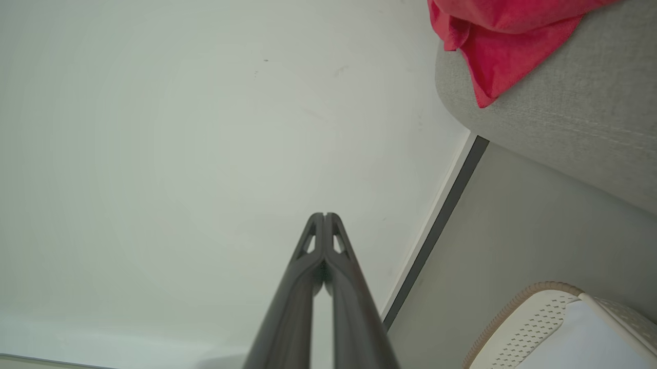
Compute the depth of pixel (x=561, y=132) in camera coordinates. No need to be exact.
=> about 18 cm
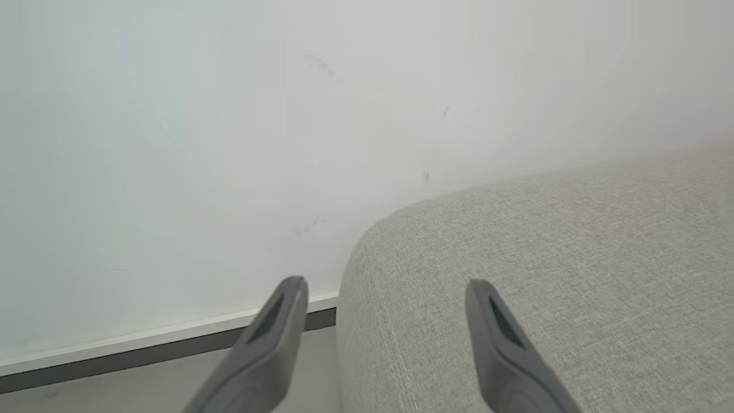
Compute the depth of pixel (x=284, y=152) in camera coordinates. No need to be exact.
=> about 57 cm
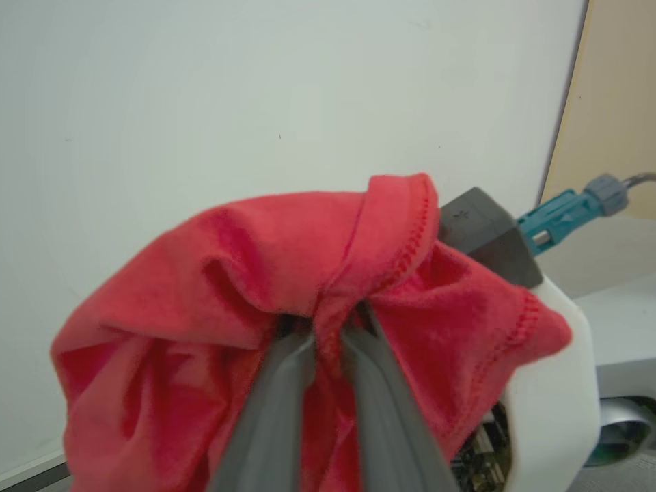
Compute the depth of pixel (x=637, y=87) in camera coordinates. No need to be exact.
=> about 117 cm
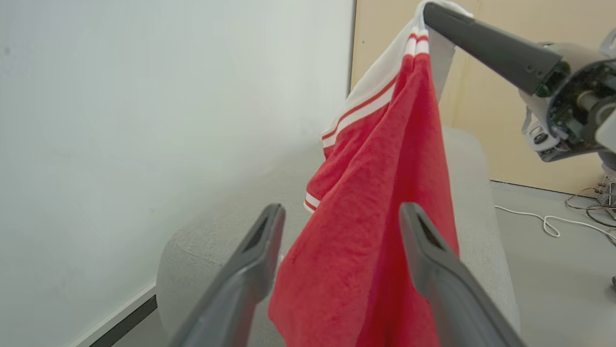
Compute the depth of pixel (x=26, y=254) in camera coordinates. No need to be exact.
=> about 49 cm
